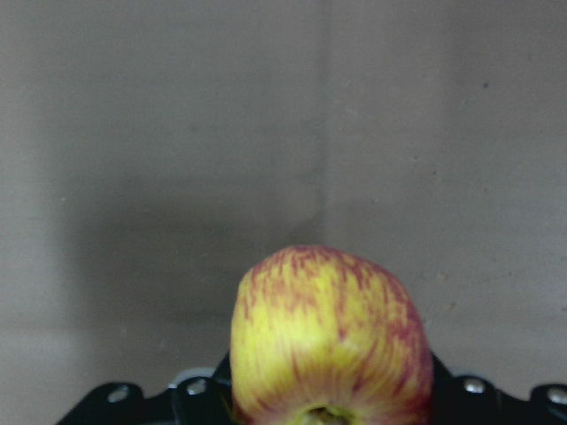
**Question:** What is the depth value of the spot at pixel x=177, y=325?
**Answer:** 164 mm

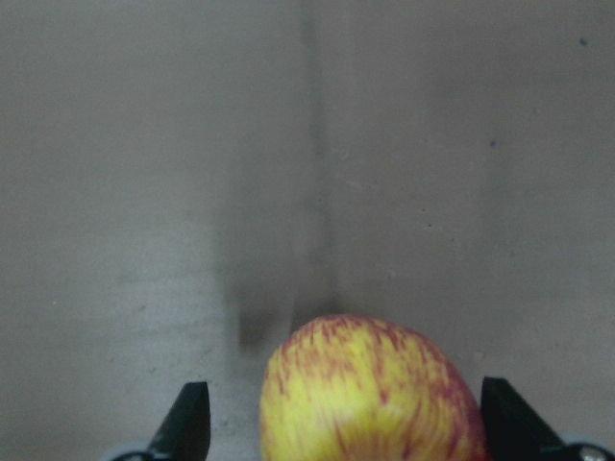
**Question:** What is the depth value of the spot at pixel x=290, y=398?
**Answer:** 109 mm

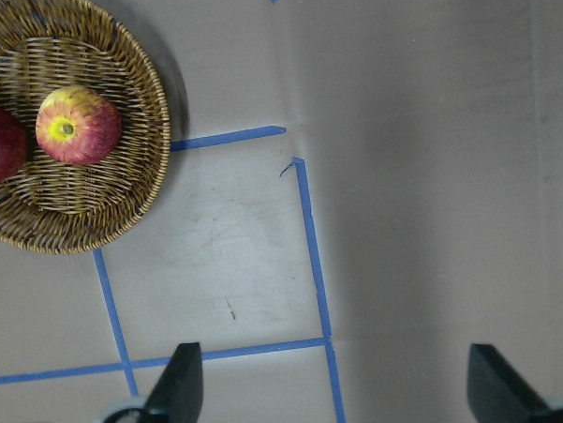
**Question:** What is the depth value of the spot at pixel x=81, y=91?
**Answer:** 380 mm

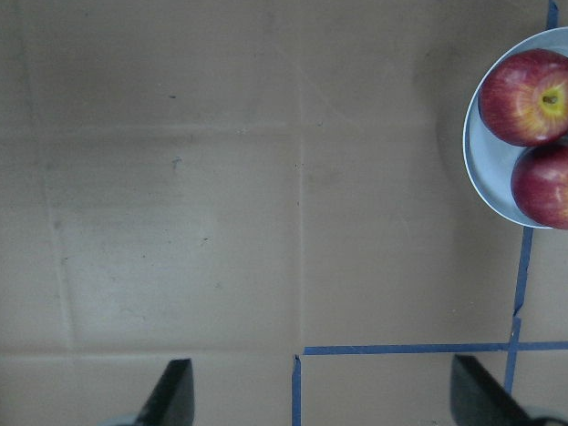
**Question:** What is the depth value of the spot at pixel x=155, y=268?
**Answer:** 436 mm

